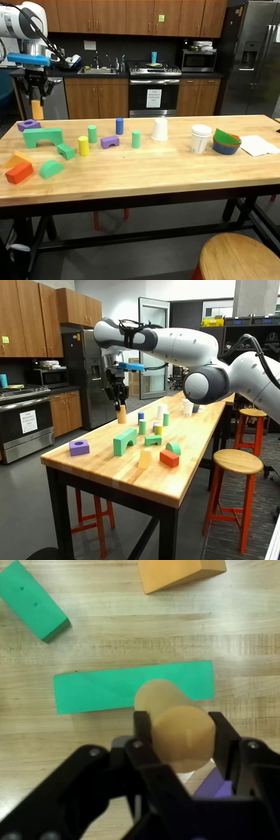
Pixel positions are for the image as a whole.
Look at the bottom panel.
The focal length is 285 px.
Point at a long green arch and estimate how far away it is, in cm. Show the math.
Position in the image: (97, 692)
Edge pixels: (54, 694), (213, 678)
Size in pixels = √((213 - 54)² + (694 - 678)²) = 160 px
True size ≈ 15.1 cm
Distance from the camera = focal length × true size / size in pixels = 285 × 15.1 / 160 = 26.9 cm
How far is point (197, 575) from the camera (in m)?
0.310
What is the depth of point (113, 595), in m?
0.330
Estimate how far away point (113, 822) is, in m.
0.357
